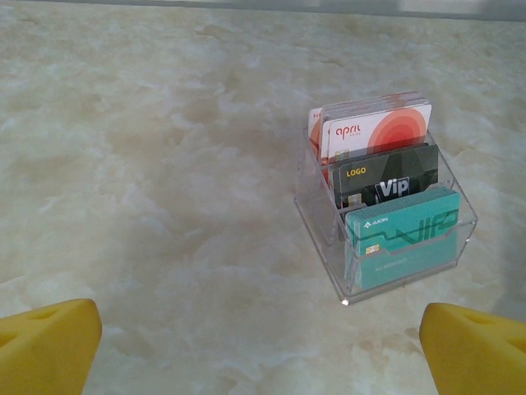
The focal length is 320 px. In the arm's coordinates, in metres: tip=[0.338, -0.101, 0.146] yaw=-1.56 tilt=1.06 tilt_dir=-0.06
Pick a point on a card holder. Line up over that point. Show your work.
Card holder: pixel (360, 275)
Spot straight below the gripper: (233, 374)
Error right in the image ≈ 0.084 m
Error up in the image ≈ 0.061 m
Image right, in the arm's axes = (cos(yaw), sin(yaw)) = (cos(-1.56), sin(-1.56)) = (0.011, -1.000)
Image up, in the arm's axes = (-sin(yaw), cos(yaw)) = (1.000, 0.011)
Move = error right · image right + error up · image up = 0.084 · (0.011, -1.000) + 0.061 · (1.000, 0.011) = (0.062, -0.083) m
Goal = tip + move = (0.338, -0.101) + (0.062, -0.083) = (0.400, -0.184) m
Length of the move = √(0.062² + (-0.083)²) = 0.104 m
Already lined up (within 0.02 m)? 0.104 ≥ 0.02, so no
